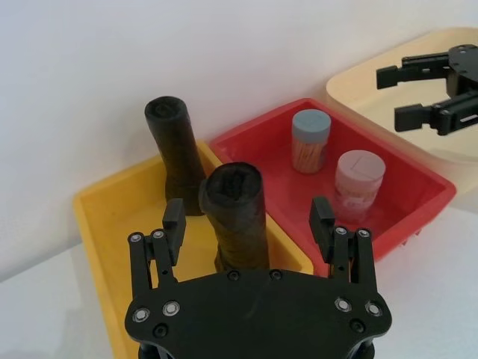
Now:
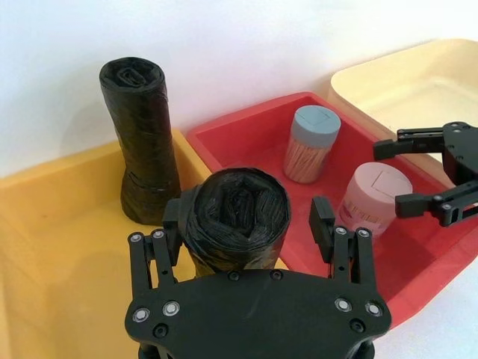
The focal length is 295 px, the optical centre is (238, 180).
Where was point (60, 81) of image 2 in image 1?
[119, 117]
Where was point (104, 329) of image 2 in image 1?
hidden
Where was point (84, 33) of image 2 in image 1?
[131, 84]
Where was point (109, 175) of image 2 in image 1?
[155, 180]
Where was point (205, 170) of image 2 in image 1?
hidden
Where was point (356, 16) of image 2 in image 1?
[342, 29]
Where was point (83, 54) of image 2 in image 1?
[132, 98]
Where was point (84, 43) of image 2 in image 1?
[132, 90]
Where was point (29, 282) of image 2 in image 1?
[109, 257]
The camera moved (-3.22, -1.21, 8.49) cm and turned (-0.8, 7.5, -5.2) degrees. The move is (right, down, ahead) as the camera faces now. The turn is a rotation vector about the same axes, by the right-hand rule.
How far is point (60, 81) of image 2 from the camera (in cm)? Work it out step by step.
Same point in image 1: (119, 117)
Lens distortion: small
With the camera's turn undone = (119, 117) rotated by (0.8, -7.5, 5.2) degrees = (78, 95)
Disparity in x = 78 - 60 = 18 px
Pixels from centre = 78 - 238 = -160 px
Depth = (focal length × move right - pixels from centre × move ahead) / disparity = (295 × (-3.22) - (-160) × 8.49) / 18 = (-949.9 - (-1358.4)) / 18 = 408.5 / 18 = 22.7 cm
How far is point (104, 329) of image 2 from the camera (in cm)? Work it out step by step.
Same point in image 1: hidden, so can't triangulate
Depth by eye ≈ 23.5 cm
